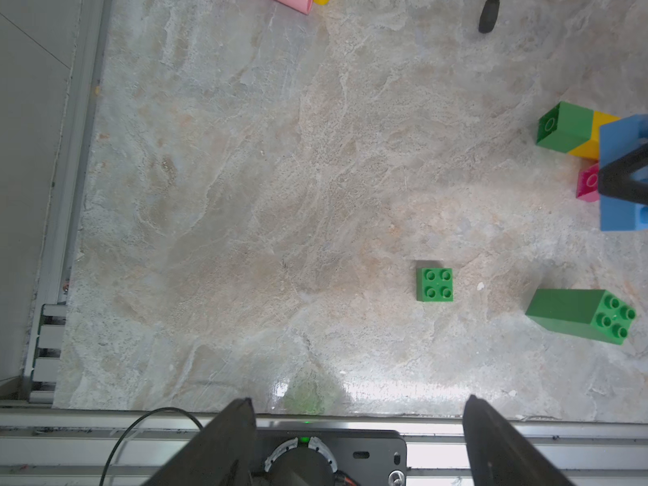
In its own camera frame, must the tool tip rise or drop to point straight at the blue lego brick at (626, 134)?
up
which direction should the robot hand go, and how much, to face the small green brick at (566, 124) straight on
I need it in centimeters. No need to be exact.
right: 22; up: 8
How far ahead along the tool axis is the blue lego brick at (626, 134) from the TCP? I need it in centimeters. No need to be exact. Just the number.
13
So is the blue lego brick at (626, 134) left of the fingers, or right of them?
right
